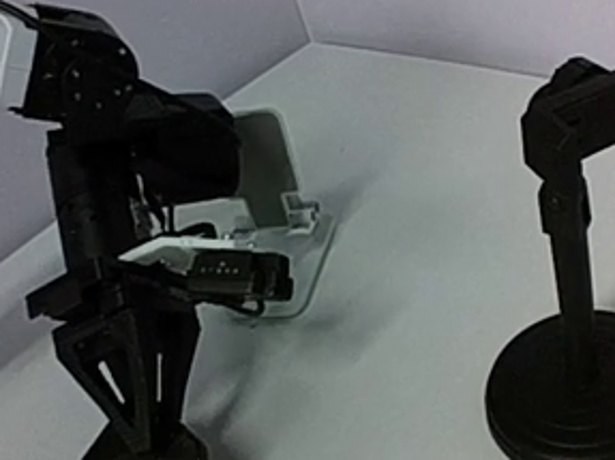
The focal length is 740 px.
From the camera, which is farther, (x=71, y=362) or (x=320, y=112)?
(x=320, y=112)

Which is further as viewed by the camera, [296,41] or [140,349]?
[296,41]

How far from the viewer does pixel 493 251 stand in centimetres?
50.9

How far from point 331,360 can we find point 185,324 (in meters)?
0.105

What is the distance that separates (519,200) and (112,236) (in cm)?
30.2

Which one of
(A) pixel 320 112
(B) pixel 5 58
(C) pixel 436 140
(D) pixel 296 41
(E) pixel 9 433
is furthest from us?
(D) pixel 296 41

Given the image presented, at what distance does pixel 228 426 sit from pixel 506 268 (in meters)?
0.214

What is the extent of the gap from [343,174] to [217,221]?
4.87 inches

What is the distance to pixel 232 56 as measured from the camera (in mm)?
893

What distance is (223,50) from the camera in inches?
34.74

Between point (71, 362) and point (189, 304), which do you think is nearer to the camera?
point (71, 362)

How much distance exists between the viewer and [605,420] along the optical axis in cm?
35.4

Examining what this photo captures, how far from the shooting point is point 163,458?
1.342ft

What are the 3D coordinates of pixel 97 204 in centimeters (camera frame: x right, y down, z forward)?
(-12.6, -1.5, 43.0)

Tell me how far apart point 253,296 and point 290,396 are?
0.360 ft

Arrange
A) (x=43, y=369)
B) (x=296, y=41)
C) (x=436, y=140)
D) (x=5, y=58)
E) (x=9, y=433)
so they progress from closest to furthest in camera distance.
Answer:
1. (x=5, y=58)
2. (x=9, y=433)
3. (x=43, y=369)
4. (x=436, y=140)
5. (x=296, y=41)

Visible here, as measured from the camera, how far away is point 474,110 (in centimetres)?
66.7

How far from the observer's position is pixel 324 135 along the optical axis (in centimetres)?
71.8

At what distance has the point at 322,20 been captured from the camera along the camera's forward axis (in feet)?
3.013

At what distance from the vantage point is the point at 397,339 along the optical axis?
1.558 feet

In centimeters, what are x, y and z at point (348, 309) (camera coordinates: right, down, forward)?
(2.8, 5.6, 51.4)

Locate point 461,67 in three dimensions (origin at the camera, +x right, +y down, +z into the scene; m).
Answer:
(0.159, -0.169, 0.740)

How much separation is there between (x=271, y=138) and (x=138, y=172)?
0.106 m
